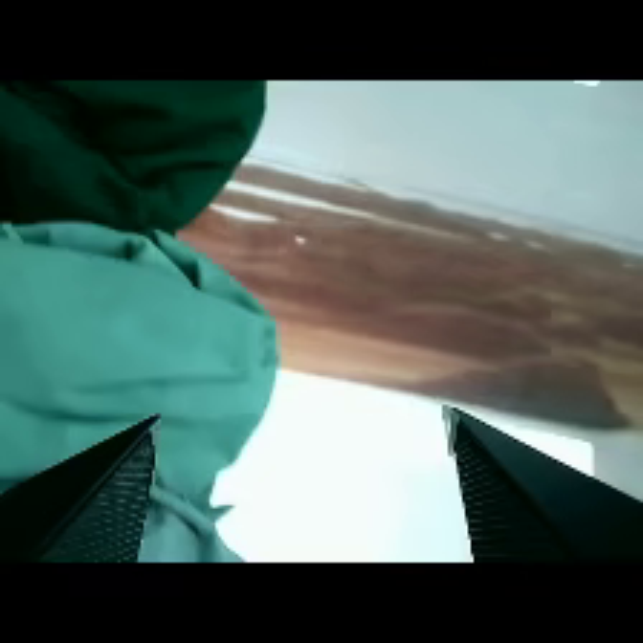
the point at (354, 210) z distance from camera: 51.0cm.
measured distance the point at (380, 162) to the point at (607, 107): 21.9cm.
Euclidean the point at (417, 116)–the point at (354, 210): 10.3cm.
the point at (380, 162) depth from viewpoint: 52.5cm.
